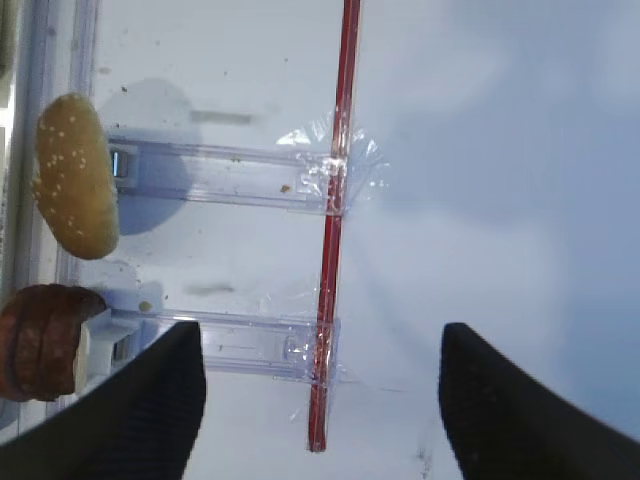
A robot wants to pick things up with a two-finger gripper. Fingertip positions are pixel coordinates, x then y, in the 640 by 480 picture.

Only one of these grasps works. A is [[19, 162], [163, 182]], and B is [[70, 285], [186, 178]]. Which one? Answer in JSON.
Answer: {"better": "A", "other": "slips"}

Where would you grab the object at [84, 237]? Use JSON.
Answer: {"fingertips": [[24, 179], [154, 182]]}

